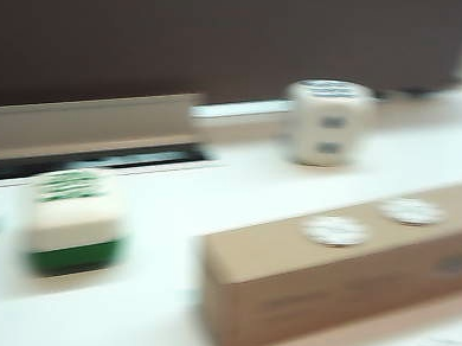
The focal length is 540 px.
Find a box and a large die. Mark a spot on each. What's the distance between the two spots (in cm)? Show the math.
Box: pixel (275, 284), depth ≈ 36.7 cm
Large die: pixel (331, 111), depth ≈ 61.3 cm
Difference in the image plane ≈ 19.3 cm
Depth difference = 61.3 - 36.7 = 24.6 cm
Straight-line distance = √(difference in the image plane² + depth difference²) = √(19.3² + 24.6²) = 31.3 cm
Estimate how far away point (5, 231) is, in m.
0.53
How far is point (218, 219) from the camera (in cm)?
54.6
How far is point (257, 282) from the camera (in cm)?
36.1
